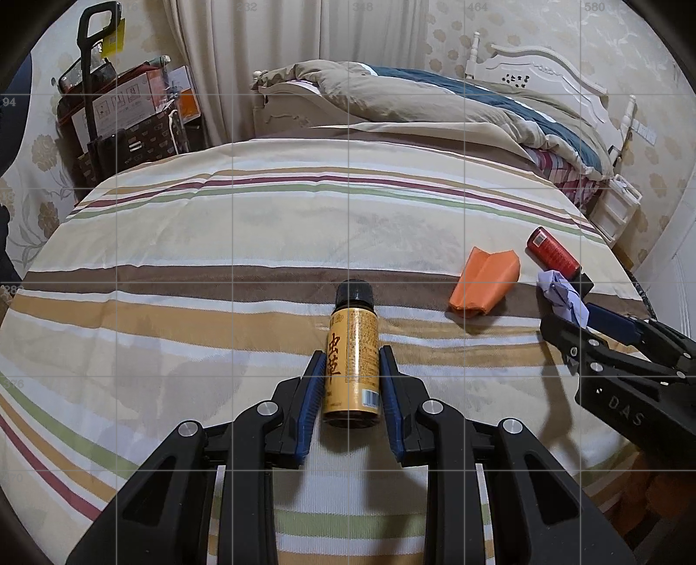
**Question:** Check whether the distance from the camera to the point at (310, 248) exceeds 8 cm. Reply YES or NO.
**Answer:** YES

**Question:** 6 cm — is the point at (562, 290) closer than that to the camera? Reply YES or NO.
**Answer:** NO

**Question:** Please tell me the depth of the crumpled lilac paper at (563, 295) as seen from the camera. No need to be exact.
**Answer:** 13 cm

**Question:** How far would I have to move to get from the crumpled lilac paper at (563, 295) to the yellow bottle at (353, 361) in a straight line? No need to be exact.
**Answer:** 15 cm

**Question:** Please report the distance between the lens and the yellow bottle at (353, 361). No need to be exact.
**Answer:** 11 cm

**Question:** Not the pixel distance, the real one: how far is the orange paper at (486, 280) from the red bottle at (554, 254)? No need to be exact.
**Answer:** 9 cm

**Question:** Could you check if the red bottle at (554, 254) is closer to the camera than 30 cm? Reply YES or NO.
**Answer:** YES

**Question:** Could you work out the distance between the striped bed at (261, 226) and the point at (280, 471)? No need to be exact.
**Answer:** 16 cm

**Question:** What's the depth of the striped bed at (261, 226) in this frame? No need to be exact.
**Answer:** 19 cm

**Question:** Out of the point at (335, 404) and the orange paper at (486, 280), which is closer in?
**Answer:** The point at (335, 404)

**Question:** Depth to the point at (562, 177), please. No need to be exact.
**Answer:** 67 cm

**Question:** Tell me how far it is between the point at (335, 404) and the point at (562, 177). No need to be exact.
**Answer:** 106 cm

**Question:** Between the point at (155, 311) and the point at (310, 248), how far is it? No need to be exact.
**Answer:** 11 cm

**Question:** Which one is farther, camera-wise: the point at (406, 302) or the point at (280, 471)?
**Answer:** The point at (406, 302)

